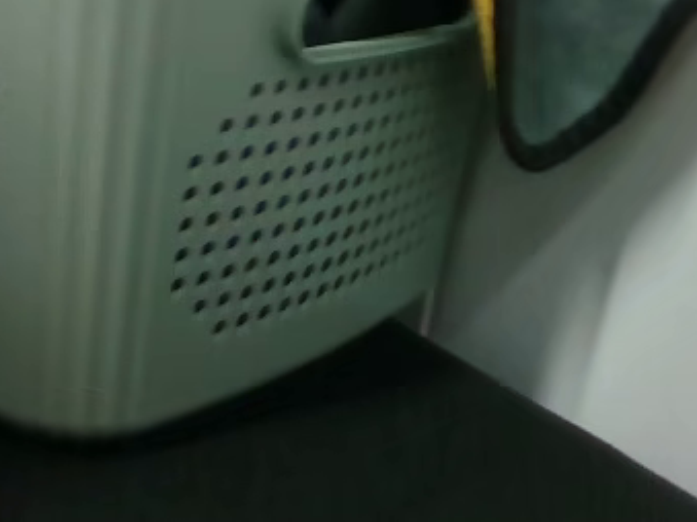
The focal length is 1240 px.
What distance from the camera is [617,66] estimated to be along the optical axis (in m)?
0.42

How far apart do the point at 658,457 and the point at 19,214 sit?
26.5cm

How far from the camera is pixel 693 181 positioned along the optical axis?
1.485 feet

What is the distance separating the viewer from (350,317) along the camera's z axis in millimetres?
470

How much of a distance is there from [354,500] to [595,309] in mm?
154

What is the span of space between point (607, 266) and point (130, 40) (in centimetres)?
23.3

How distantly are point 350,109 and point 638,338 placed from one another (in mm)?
156

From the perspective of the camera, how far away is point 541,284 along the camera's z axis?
51.9 cm

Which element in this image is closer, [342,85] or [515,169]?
[342,85]

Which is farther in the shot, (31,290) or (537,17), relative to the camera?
(537,17)

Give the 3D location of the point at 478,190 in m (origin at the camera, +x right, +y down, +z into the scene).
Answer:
(0.056, -0.031, 0.537)

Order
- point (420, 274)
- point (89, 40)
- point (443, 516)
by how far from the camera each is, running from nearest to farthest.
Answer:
1. point (89, 40)
2. point (443, 516)
3. point (420, 274)

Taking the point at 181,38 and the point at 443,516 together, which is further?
the point at 443,516

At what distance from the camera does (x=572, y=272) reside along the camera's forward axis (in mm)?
505

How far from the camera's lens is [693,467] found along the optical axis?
47.5 centimetres

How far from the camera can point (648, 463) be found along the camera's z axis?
49.1 cm

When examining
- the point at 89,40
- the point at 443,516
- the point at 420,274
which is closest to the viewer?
the point at 89,40

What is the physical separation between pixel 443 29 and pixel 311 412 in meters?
0.14

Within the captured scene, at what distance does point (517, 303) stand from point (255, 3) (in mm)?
225

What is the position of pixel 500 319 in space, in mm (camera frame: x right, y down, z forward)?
(66, 26, 542)

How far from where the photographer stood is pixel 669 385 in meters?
0.48

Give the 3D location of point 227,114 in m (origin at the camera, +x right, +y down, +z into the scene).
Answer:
(-0.036, -0.043, 0.364)

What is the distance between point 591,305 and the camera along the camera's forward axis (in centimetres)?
50.0
